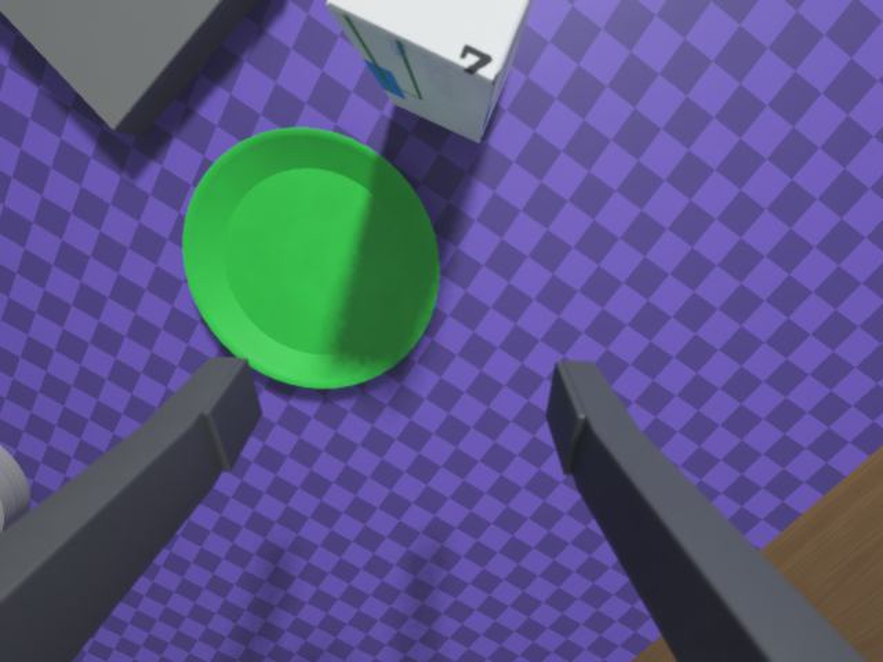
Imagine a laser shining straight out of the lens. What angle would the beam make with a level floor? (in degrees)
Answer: 73
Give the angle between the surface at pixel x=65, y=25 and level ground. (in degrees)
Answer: 0
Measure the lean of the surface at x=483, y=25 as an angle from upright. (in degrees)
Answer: 90
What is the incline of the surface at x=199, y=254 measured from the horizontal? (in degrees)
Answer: 26
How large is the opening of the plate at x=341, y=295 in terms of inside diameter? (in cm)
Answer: 13
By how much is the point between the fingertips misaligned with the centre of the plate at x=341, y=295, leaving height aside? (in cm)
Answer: 6
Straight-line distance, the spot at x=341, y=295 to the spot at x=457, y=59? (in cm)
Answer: 14
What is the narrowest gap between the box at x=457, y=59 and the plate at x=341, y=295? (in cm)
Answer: 2
